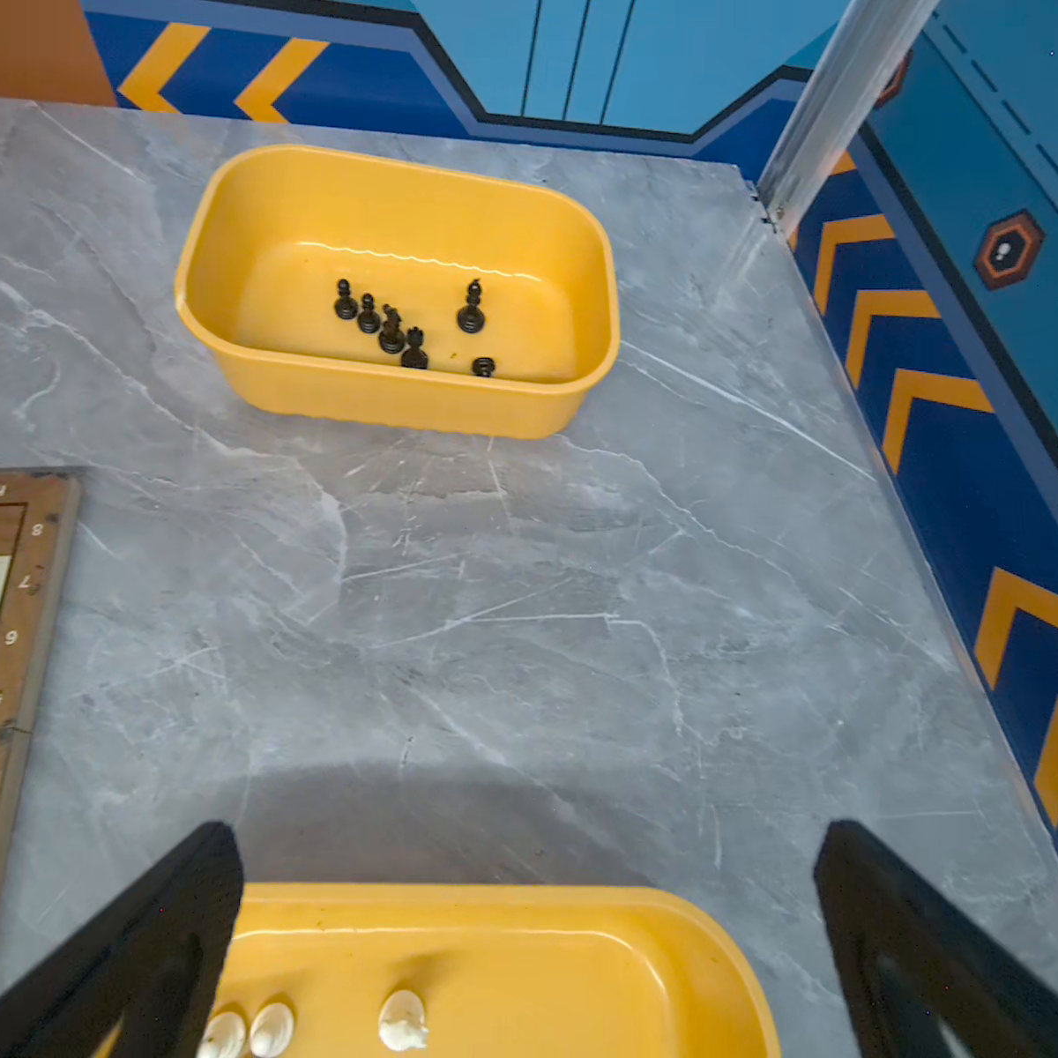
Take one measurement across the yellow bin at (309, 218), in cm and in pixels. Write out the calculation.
Physical span ≈ 16.7 cm
Opposite edges: (380, 423), (420, 166)
Apparent span = √((420 − 380)² + (423 − 166)²) = 260 px
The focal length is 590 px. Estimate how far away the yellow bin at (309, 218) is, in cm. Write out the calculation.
Distance from the camera = focal length × physical span ÷ apparent span = 590 × 16.7 ÷ 260 = 37.9 cm
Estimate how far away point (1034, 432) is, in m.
0.385
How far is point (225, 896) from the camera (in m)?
0.091
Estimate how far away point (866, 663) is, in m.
0.358
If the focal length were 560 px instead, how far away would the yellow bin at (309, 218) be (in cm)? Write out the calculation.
Distance from the camera = focal length × physical span ÷ apparent span = 560 × 16.7 ÷ 260 = 36.0 cm
